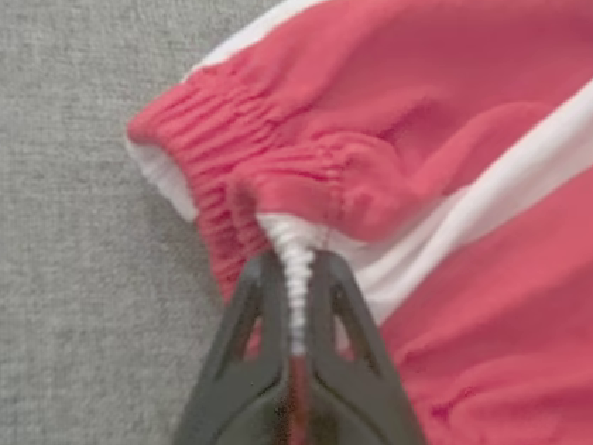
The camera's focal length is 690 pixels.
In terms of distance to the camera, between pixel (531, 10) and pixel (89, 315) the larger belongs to pixel (531, 10).
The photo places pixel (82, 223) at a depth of 11.5 cm.
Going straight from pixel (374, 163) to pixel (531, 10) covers 7.4 cm.
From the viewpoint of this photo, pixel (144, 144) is 11.8 cm away.
